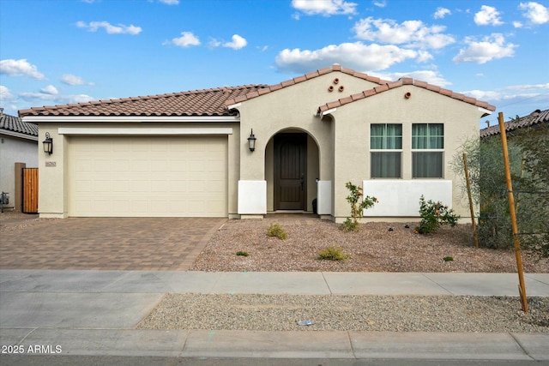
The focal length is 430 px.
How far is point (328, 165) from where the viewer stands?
1327 cm

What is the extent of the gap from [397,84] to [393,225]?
13.2ft

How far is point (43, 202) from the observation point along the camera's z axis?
1382 cm

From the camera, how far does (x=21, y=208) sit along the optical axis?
55.2 feet

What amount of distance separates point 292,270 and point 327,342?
3.05m

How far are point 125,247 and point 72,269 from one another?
6.32 feet

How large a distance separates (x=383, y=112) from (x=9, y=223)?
11.8 meters

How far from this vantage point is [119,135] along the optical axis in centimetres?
1412

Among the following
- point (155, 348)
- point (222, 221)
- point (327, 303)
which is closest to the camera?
point (155, 348)

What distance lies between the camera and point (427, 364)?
4.11 meters

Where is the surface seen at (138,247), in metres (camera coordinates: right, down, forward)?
(-2.98, 1.41, 9.40)

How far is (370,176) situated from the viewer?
1244 cm

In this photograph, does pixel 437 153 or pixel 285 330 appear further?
pixel 437 153

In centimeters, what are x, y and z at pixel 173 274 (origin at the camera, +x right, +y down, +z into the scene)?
(-168, 153, 714)

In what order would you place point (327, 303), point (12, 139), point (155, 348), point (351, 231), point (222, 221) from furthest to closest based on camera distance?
point (12, 139)
point (222, 221)
point (351, 231)
point (327, 303)
point (155, 348)

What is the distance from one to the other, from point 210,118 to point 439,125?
6886 mm

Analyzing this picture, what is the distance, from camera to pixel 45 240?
33.1ft

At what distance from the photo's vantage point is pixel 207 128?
13.7 metres

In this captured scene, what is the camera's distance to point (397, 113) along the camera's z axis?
12.3m

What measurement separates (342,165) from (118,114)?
23.6ft

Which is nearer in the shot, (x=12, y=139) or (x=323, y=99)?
(x=323, y=99)

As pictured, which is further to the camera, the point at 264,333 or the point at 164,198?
the point at 164,198

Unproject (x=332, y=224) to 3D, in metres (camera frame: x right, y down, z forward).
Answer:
(1.66, 1.18, 12.26)
